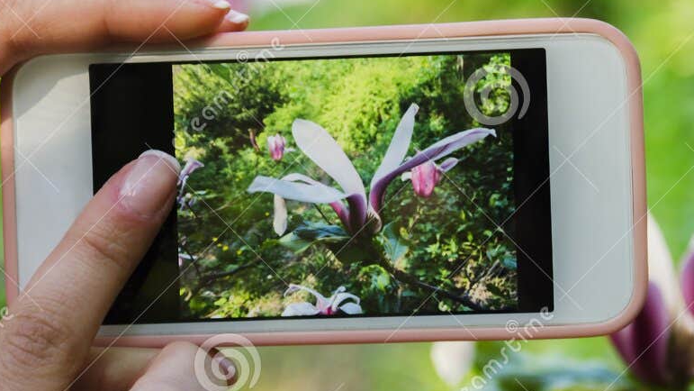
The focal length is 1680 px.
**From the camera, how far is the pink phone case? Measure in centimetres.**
38.7 centimetres

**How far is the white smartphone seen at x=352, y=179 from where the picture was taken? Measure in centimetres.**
39.1 centimetres

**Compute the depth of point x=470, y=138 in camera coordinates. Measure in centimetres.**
39.1 centimetres

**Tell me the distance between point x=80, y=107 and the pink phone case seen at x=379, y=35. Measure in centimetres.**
7.1 centimetres

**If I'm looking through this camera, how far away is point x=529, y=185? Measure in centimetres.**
39.0 centimetres

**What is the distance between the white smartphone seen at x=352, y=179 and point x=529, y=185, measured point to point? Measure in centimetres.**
4.1 centimetres

